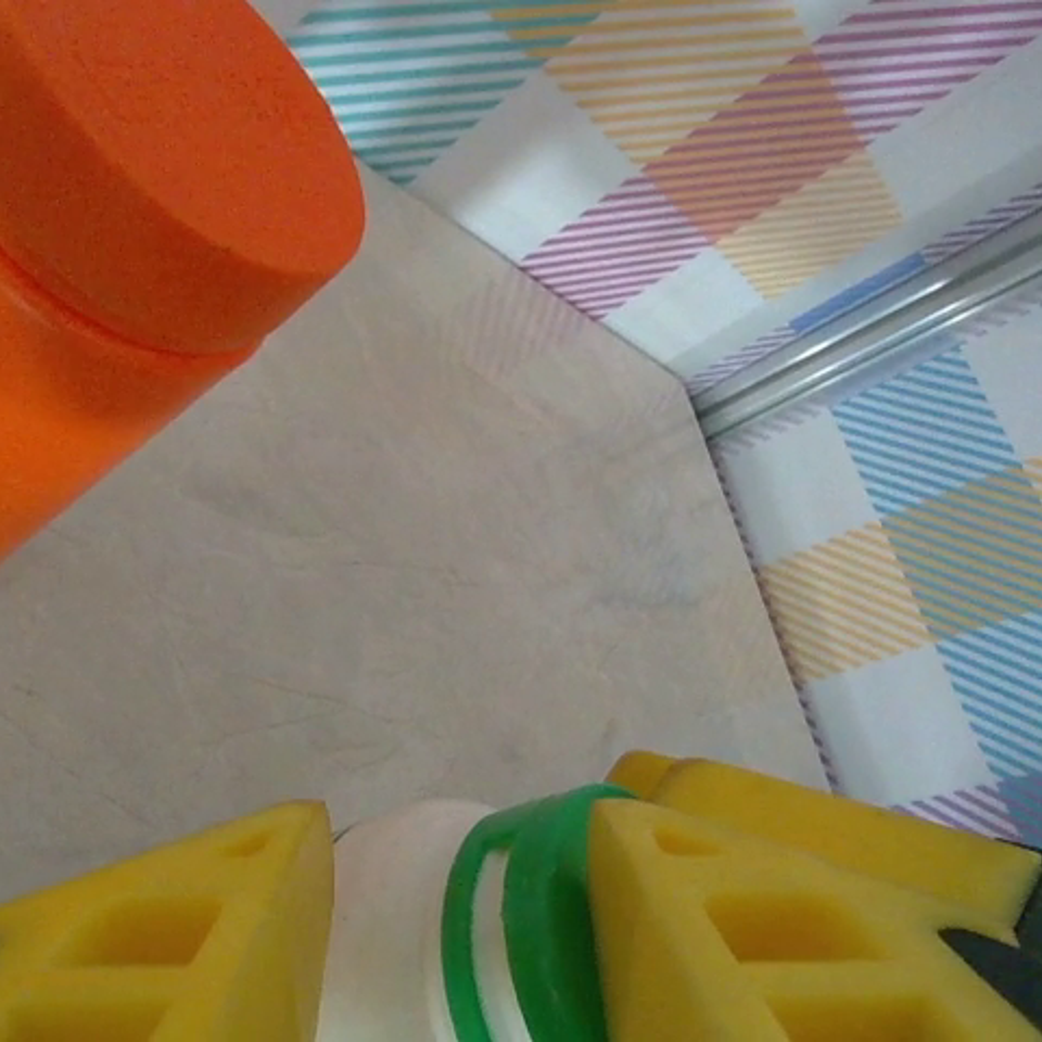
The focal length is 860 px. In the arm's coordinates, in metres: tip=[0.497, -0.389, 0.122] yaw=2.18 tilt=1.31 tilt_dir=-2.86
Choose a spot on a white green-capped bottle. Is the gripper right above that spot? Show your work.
White green-capped bottle: at (396, 895)
Spot straight below the gripper: (459, 846)
Gap right in the picture ≈ 0.003 m
Gap up in the picture ≈ -0.003 m
Picture right, in the arm's axes = (cos(yaw), sin(yaw)) = (cos(2.18), sin(2.18)) = (-0.572, 0.820)
Picture up, in the arm's axes = (-sin(yaw), cos(yaw)) = (-0.820, -0.572)
Move = gap right · picture right + gap up · picture up = 0.003 · (-0.572, 0.820) + (-0.003) · (-0.820, -0.572) = (0.001, 0.004) m
Goal = tip + move = (0.497, -0.389) + (0.001, 0.004) = (0.498, -0.385) m
Length of the move = √(0.001² + 0.004²) = 0.004 m
Lined up (within 0.02 m)? 0.004 < 0.02, so yes
